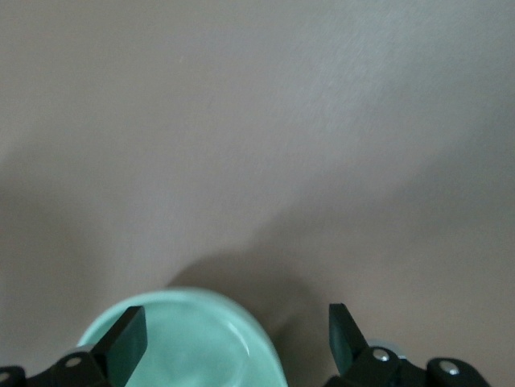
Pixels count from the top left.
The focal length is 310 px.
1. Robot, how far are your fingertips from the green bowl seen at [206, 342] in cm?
around 6.8 centimetres
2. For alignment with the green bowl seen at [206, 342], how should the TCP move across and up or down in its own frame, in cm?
2.5 centimetres to the left, then 4.6 centimetres down
